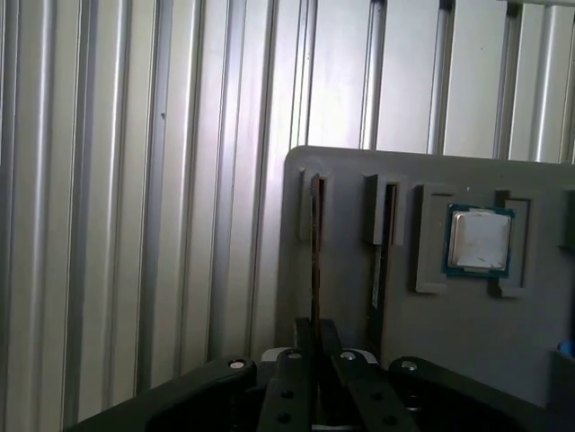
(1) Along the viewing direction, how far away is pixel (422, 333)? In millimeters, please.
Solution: Maybe 199 millimeters.
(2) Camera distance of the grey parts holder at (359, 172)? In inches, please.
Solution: 7.6 inches or so.
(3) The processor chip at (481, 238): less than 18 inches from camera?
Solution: Yep.
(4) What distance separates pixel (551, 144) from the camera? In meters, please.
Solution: It's roughly 0.204 meters from the lens.
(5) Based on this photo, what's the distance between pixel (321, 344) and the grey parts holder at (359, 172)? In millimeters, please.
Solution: I'd say 98 millimeters.
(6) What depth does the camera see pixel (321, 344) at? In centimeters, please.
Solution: Around 13.3 centimeters.
